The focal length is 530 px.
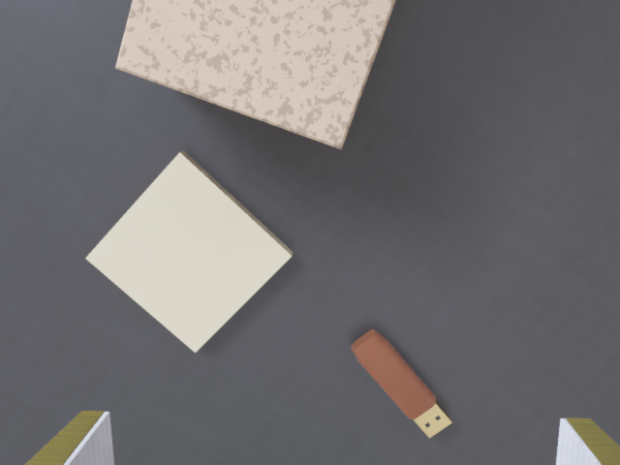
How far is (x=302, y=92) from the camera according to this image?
0.504ft

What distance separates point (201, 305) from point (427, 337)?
0.093 metres

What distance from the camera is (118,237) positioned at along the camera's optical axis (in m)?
0.209

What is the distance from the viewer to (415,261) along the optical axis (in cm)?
21.3

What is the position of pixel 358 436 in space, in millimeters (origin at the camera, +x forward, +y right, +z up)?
(233, 21, -89)

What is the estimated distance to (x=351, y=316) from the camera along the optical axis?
220 millimetres

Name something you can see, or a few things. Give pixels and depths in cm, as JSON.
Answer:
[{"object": "tile", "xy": [189, 252], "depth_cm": 20.9}, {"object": "plug", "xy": [400, 383], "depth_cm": 21.7}]

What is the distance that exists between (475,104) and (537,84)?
2.3 centimetres

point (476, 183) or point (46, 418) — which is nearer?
point (476, 183)

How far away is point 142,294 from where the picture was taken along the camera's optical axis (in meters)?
0.214

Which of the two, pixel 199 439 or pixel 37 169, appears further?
pixel 199 439

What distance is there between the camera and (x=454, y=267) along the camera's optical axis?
213 millimetres

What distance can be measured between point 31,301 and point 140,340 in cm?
4.8

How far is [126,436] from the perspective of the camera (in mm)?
237

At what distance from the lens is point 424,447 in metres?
0.233

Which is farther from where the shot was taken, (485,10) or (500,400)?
(500,400)

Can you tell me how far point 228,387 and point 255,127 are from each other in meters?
0.110

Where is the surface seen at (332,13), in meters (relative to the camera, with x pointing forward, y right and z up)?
(0.148, 0.006, 0.061)
